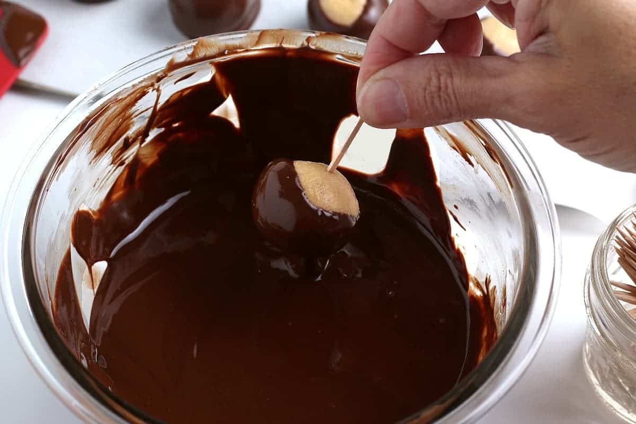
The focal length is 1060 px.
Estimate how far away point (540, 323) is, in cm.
29.6
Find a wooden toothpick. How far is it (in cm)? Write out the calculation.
Location: (344, 147)
Edges: (328, 171), (362, 120)
Apparent span = √((362 - 328)² + (171 - 120)²) = 61 px
Physical span ≈ 1.9 cm
Distance from the camera = focal length · physical span / apparent span = 1060 · 1.9 / 61 = 33.0 cm
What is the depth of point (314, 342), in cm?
33.9
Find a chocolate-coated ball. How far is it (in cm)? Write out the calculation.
Location: (304, 207)
Edges: (255, 185), (351, 229)
Apparent span = √((351 - 255)² + (229 - 185)²) = 106 px
Physical span ≈ 3.2 cm
Distance from the camera = focal length · physical span / apparent span = 1060 · 3.2 / 106 = 32.0 cm
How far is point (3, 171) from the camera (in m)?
0.39
